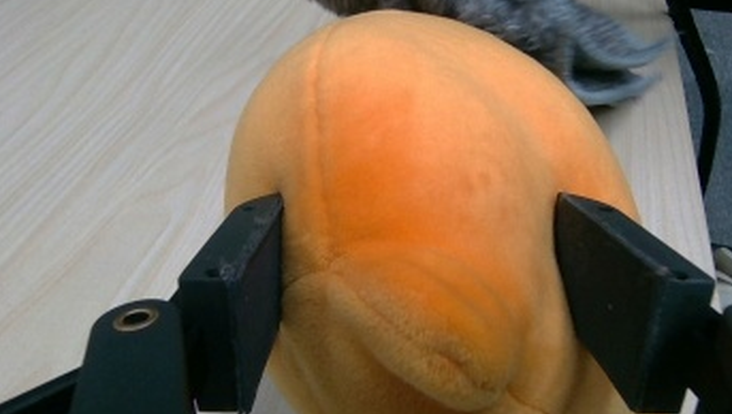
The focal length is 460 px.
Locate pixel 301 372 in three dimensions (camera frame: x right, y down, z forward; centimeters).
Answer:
(-1.2, 3.2, 9.1)

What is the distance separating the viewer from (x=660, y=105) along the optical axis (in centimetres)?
23.8

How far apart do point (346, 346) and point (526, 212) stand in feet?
0.138

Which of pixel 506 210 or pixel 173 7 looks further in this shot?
pixel 173 7

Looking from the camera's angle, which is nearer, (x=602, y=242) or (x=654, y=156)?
(x=602, y=242)

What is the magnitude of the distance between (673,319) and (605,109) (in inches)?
7.93

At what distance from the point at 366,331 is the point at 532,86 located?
65mm

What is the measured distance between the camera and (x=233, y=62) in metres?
0.289

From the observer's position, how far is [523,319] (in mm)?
83

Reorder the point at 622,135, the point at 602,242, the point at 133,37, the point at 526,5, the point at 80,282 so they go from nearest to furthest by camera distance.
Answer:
the point at 602,242, the point at 526,5, the point at 80,282, the point at 622,135, the point at 133,37

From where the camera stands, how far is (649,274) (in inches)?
2.69

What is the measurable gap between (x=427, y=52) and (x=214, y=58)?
23.8cm

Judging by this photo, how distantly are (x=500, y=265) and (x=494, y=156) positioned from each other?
20 millimetres

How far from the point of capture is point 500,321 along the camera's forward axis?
3.17 inches

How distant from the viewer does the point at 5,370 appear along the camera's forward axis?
17.7 cm

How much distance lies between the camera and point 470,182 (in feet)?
0.275

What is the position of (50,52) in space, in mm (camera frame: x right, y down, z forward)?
(-212, -104, 314)

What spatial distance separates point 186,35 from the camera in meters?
0.314

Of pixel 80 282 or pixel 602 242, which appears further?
pixel 80 282

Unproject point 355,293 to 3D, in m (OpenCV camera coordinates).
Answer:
(-0.002, 0.015, 0.082)

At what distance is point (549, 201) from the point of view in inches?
3.74

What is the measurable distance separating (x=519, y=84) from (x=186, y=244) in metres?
0.160

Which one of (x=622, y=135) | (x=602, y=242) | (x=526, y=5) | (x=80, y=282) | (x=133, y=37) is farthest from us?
(x=133, y=37)
